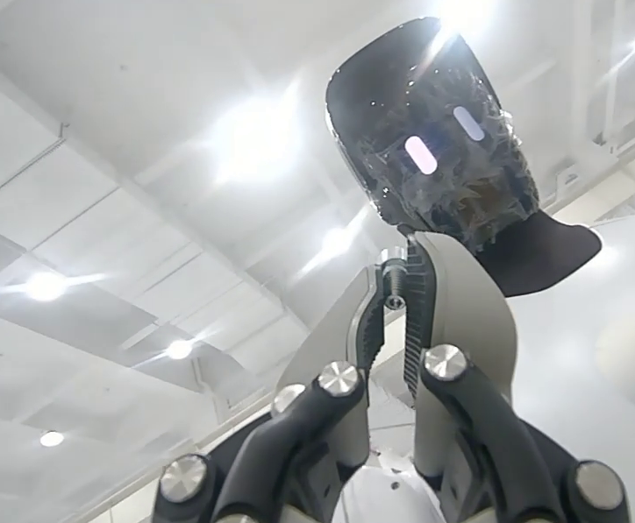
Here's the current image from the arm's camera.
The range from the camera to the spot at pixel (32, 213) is 4.00 metres.
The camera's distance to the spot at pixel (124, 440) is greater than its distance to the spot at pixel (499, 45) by 2.27 metres.
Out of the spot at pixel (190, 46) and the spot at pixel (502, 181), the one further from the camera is the spot at pixel (190, 46).
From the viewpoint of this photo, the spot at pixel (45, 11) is 3.13 metres away.
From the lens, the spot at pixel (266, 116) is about 3.71 metres away.
